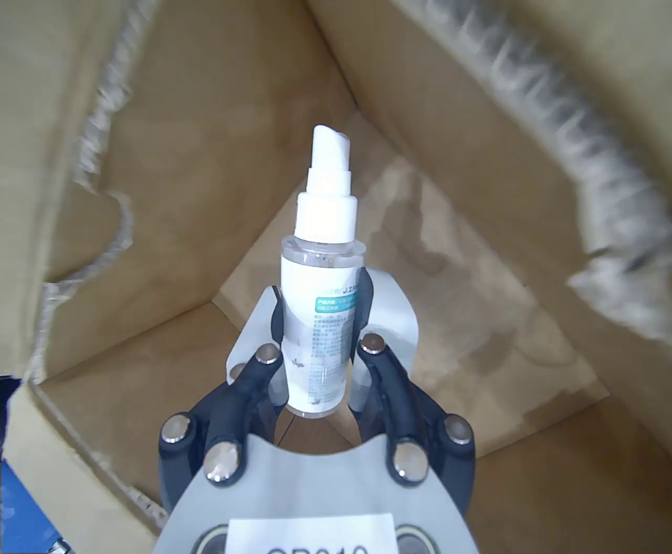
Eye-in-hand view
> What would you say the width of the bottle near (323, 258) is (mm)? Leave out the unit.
33
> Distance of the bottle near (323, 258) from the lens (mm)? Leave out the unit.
101
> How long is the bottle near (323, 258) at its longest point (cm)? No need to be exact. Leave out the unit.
13
